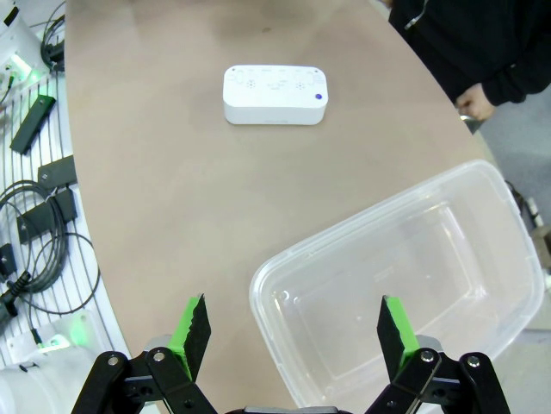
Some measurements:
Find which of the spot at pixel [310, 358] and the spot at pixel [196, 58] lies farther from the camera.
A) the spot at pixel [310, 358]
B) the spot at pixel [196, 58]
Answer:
B)
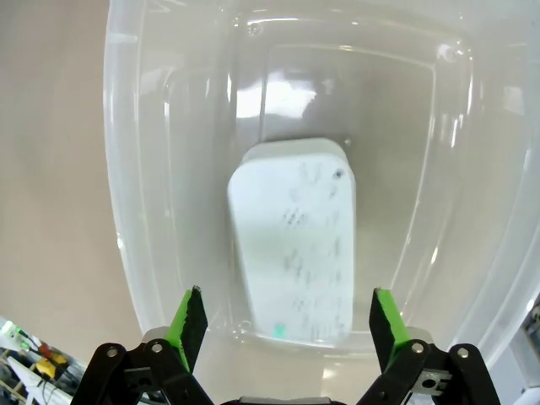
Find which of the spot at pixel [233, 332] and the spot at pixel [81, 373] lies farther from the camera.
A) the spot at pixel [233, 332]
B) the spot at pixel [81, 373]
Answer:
B)
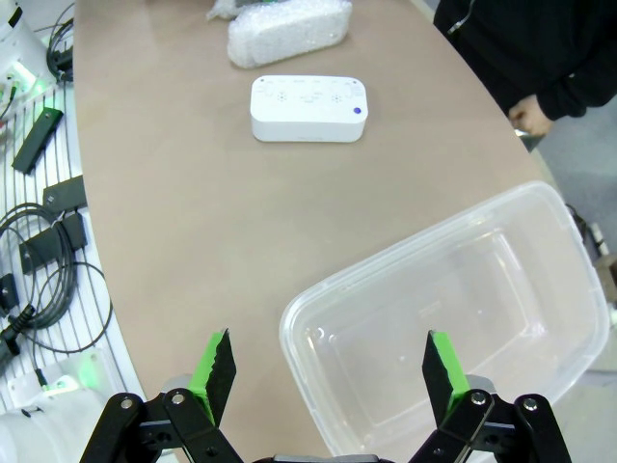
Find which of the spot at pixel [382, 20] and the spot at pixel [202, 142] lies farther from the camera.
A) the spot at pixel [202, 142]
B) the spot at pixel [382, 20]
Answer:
B)
